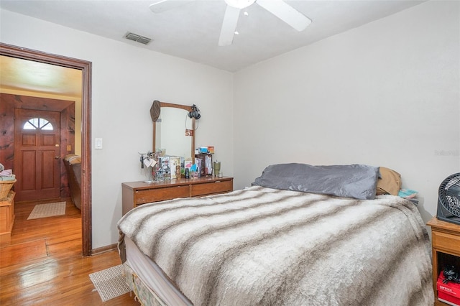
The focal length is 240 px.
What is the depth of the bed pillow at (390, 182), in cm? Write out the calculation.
Edge pixels: (388, 168), (389, 194)
Physical size ≈ 23.6 cm
Size in the image = √((389 - 388)² + (194 - 168)²) = 26 px
Depth = focal length · physical size / size in the image = 240 · 23.6 / 26 = 217.8 cm
